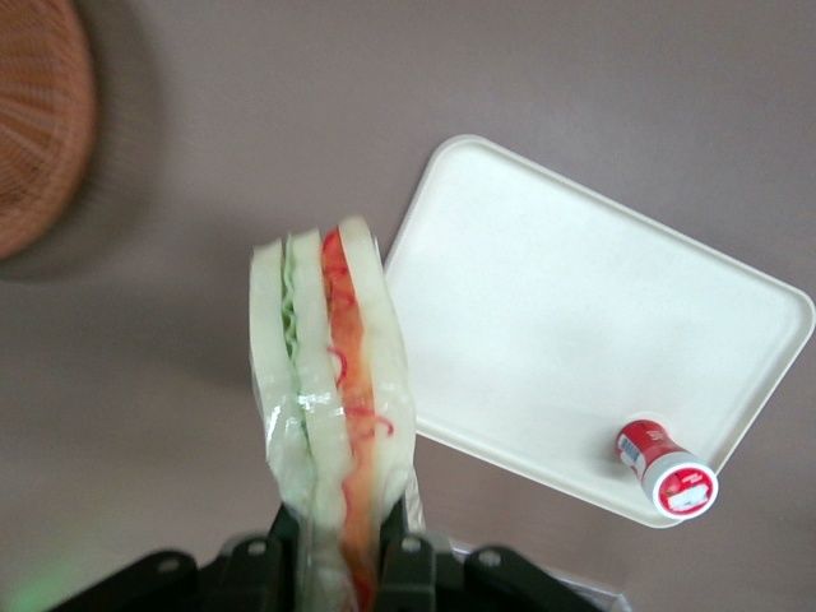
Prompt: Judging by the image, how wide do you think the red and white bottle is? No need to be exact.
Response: It measures about 5 centimetres.

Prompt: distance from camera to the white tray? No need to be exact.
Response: Somewhere near 45 centimetres.

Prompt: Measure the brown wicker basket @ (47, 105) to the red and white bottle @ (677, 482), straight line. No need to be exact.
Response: It comes to 60 centimetres.

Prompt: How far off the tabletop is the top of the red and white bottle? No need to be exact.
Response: It reaches 8 centimetres.

